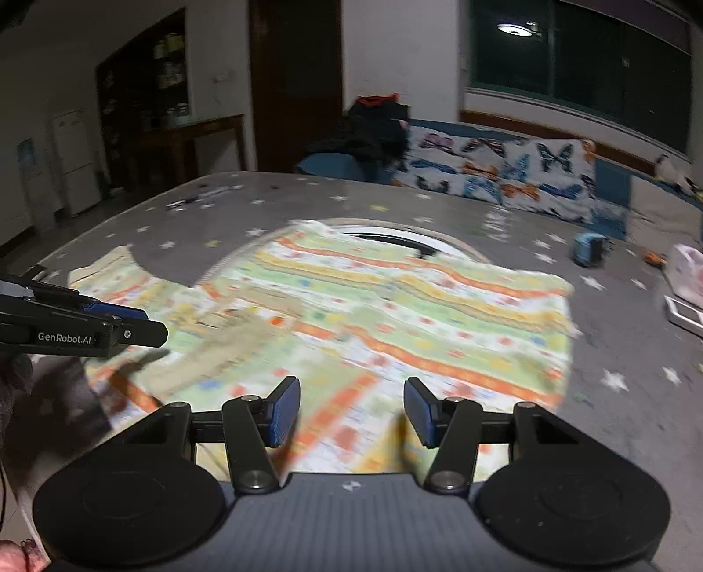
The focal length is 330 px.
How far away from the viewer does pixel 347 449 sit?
0.165 m

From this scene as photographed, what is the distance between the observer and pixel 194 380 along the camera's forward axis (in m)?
0.191

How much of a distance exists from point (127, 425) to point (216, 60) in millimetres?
3133

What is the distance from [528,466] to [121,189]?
4.953m

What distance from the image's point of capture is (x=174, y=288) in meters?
0.289

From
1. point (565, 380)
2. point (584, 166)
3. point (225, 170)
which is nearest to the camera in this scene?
point (565, 380)

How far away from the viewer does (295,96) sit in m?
2.173

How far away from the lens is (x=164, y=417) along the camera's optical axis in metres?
0.075

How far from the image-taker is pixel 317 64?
77.01 inches

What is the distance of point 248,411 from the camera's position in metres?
0.087

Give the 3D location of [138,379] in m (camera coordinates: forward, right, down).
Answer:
(0.195, -0.153, 0.053)

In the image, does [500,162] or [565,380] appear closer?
[565,380]

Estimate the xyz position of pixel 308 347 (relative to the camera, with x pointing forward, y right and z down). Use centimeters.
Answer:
(21.7, -2.8, 2.8)

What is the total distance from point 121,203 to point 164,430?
429.1 centimetres

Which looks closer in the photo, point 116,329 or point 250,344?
point 116,329

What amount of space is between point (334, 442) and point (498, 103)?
2.590 metres

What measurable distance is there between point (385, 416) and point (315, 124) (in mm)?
2536

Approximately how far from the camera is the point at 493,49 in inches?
70.95

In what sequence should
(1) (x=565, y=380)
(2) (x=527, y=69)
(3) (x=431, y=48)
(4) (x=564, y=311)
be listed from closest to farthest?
(1) (x=565, y=380), (4) (x=564, y=311), (3) (x=431, y=48), (2) (x=527, y=69)

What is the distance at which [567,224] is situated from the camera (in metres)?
0.469

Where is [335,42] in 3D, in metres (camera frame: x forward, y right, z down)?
(1.784, -0.116, -1.883)

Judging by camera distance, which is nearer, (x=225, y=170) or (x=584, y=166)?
(x=584, y=166)

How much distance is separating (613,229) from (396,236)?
1770 millimetres
